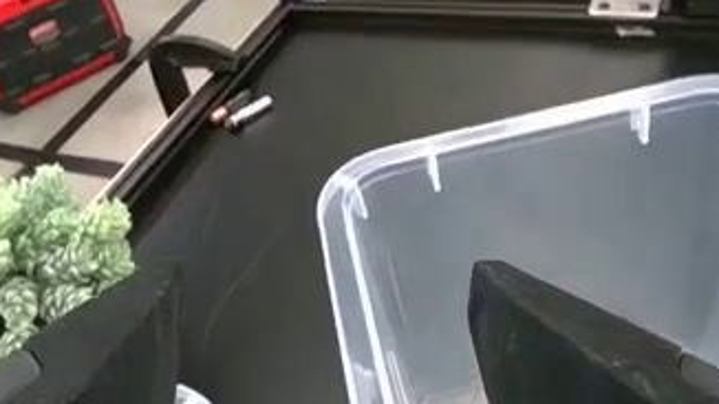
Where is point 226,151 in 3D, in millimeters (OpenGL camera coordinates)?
(-113, 43, -591)

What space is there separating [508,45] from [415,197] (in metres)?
0.374

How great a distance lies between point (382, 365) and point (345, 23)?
0.533 meters

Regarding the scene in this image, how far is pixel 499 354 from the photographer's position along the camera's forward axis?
9.9 cm

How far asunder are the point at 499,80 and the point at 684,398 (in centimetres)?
55.4

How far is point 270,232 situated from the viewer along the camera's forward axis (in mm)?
511

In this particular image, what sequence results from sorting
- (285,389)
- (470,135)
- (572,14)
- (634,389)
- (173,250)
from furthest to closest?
(572,14) > (173,250) > (285,389) > (470,135) > (634,389)

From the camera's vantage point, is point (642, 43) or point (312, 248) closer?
point (312, 248)

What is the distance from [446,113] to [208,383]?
0.287 metres

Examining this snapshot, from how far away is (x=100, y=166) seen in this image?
1.985 m

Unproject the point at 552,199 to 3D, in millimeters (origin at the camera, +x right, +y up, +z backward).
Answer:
(82, 1, -324)

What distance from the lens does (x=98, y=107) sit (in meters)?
2.242

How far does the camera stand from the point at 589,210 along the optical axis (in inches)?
13.04

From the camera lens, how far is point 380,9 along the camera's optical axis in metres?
0.703

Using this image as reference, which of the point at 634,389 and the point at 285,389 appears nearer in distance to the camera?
the point at 634,389

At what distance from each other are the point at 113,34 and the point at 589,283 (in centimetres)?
233.9

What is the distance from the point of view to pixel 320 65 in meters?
0.668

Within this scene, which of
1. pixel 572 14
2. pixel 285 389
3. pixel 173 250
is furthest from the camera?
pixel 572 14

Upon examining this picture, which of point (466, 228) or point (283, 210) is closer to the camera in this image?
point (466, 228)

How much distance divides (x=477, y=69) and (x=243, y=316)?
0.992ft

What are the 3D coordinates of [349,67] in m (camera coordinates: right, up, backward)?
(-0.011, 0.124, -0.657)

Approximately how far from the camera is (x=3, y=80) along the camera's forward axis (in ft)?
7.374

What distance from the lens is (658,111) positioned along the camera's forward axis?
308mm
